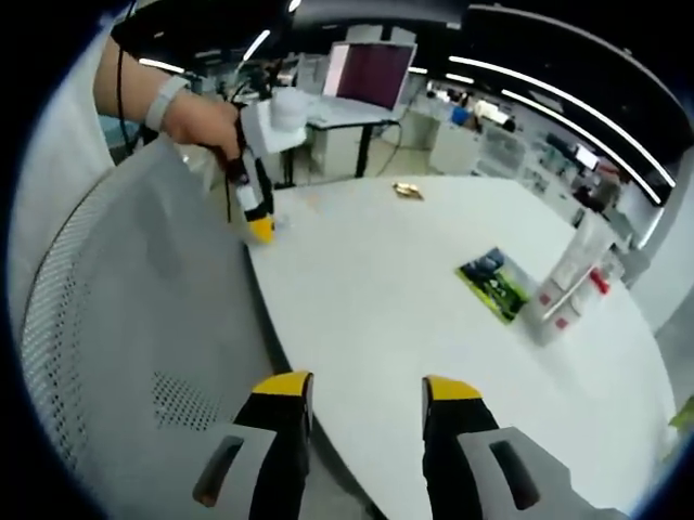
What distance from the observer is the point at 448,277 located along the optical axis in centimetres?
31.5

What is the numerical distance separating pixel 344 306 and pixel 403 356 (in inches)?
3.42

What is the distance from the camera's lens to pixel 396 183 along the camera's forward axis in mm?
511

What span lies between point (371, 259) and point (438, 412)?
9.99 inches

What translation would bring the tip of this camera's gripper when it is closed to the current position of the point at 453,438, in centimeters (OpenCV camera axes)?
(1.8, -0.1, -7.2)

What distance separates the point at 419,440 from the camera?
164mm

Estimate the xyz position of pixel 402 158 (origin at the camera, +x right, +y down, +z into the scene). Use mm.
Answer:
(553, -1520, 2801)

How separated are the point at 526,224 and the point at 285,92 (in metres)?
0.66

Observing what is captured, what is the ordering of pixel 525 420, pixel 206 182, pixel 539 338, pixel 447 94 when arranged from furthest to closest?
1. pixel 447 94
2. pixel 206 182
3. pixel 539 338
4. pixel 525 420

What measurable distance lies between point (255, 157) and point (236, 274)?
142mm

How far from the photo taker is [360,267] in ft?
0.99

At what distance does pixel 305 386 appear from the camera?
0.09 m

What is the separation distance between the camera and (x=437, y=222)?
0.42 meters

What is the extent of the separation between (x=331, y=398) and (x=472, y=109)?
18.130 feet

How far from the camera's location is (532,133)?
10.917 ft

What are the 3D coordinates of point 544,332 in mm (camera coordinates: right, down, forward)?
(258, 86, 240)

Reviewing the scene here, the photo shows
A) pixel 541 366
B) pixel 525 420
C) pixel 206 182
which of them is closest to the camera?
pixel 525 420

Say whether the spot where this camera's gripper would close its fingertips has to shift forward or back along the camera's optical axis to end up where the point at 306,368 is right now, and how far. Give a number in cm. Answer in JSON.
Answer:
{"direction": "forward", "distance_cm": 7.2}

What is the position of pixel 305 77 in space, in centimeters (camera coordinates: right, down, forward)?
(-85.9, -295.1, 248.2)

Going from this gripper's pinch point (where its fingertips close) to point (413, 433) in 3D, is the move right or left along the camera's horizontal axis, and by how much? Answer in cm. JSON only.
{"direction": "right", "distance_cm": 3.6}

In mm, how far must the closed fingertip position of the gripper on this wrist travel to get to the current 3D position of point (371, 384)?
88

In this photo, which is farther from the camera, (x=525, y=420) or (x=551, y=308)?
(x=551, y=308)

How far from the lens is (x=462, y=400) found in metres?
0.08

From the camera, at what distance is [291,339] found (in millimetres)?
218

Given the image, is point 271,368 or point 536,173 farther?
point 536,173

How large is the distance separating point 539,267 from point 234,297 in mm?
554

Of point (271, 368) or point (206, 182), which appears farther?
point (206, 182)
